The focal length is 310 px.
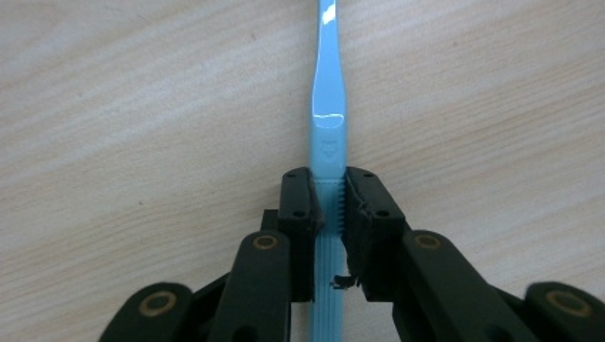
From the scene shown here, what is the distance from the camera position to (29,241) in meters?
0.118

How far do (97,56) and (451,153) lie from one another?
142 mm

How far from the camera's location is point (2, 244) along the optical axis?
0.118 m

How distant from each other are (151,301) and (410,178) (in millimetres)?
100

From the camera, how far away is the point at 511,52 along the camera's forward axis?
0.120 metres

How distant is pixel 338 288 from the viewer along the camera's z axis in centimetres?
9.7

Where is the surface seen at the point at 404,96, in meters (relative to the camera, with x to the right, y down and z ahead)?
(0.040, -0.029, 0.121)

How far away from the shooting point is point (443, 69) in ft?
0.396

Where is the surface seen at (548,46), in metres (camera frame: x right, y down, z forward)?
(0.096, -0.049, 0.120)

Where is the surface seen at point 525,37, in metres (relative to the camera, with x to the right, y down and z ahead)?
(0.087, -0.052, 0.119)

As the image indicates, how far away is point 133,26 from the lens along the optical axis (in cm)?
11.6

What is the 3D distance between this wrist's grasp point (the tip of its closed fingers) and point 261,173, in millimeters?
27

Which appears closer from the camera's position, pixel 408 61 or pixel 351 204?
pixel 351 204

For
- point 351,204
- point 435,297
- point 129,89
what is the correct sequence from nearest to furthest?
1. point 435,297
2. point 351,204
3. point 129,89

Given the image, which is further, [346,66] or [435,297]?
[346,66]

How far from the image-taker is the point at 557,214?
12.7cm

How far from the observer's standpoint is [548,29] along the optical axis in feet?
0.390

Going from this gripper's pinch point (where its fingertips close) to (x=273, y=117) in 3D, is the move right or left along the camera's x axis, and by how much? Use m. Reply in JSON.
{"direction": "left", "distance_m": 0.021}

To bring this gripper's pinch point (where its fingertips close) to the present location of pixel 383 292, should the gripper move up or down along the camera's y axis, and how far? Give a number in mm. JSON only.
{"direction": "down", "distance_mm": 24}

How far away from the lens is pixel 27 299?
12.0cm

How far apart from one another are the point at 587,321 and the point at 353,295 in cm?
7.7

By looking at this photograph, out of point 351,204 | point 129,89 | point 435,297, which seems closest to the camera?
point 435,297

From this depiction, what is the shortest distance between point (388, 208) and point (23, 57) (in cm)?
14.2

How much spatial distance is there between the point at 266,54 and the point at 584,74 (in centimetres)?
12.5

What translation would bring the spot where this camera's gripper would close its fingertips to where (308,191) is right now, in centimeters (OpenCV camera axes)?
(-0.8, -0.2, -2.7)

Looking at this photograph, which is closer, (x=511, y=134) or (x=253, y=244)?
(x=253, y=244)
